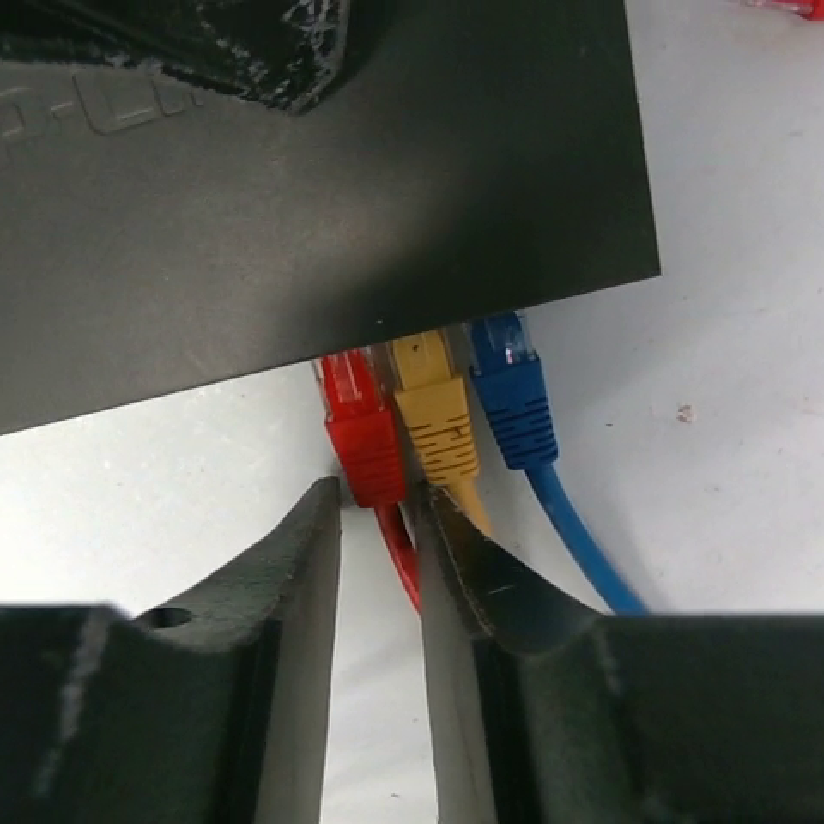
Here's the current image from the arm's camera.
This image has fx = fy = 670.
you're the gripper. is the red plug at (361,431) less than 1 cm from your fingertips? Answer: No.
